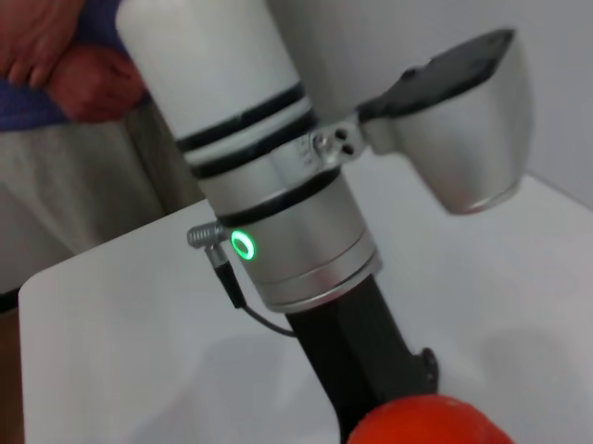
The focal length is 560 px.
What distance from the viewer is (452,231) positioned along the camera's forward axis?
585mm

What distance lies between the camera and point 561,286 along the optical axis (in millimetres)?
496

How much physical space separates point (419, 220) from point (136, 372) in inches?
12.86

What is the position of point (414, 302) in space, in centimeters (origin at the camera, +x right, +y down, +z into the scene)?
(10.3, 7.4, 51.8)

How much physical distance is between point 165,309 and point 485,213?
35.2cm

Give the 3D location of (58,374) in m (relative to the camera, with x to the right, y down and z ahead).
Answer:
(-0.238, 0.148, 0.554)

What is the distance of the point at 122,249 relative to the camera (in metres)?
0.69

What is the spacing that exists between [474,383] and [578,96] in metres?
0.28

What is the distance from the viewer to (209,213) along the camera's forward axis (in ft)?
2.34

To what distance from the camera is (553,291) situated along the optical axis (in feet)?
1.62

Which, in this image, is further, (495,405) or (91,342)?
(91,342)

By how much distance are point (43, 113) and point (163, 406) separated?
0.53m

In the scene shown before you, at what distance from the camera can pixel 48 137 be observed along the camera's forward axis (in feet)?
2.84

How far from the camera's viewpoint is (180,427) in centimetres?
47.1

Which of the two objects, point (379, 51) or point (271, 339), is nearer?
point (271, 339)

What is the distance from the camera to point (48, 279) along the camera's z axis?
0.68 metres

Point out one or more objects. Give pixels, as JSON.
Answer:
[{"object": "orange", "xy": [426, 421]}, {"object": "person", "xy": [65, 101]}]

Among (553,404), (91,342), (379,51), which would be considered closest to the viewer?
(553,404)
